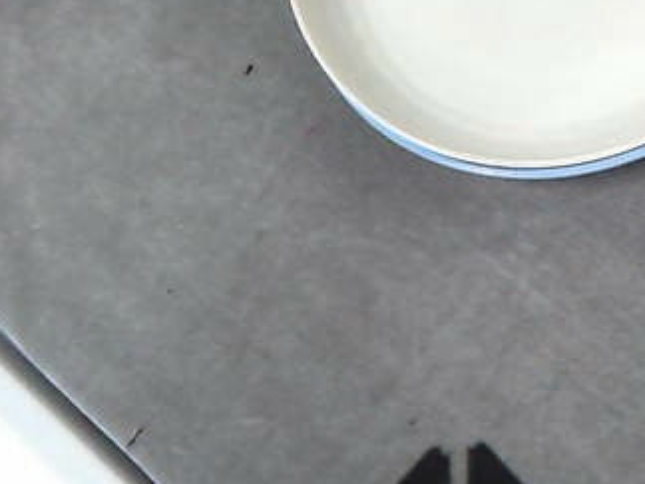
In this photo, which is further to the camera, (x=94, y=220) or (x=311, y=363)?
(x=94, y=220)

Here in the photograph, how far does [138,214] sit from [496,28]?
6.67 inches

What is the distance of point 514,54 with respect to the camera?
1.111ft

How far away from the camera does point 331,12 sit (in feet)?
1.18

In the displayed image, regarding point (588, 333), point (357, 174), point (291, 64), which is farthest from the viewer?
point (291, 64)

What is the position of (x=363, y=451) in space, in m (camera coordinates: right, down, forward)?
(0.015, 0.077, 0.330)

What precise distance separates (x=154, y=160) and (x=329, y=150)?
8.0cm

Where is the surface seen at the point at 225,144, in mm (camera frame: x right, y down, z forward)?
(-40, -41, 390)

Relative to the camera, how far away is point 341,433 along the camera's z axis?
33.5 centimetres

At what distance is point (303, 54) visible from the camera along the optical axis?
0.39 metres

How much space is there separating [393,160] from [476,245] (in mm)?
51

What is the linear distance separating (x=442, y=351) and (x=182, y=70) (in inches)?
6.91

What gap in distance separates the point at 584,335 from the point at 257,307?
0.427 feet

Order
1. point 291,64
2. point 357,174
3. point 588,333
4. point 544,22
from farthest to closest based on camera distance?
point 291,64 → point 357,174 → point 544,22 → point 588,333

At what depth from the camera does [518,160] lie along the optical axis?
31.2 centimetres

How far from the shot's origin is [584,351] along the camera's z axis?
30.6cm

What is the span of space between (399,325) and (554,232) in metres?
0.07

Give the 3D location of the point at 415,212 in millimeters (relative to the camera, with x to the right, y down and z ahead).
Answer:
(36, -12, 347)

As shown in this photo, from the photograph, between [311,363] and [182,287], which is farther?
[182,287]

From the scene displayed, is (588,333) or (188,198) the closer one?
(588,333)

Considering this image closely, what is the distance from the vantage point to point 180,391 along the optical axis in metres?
0.37

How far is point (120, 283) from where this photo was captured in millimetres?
392

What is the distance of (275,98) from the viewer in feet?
1.27
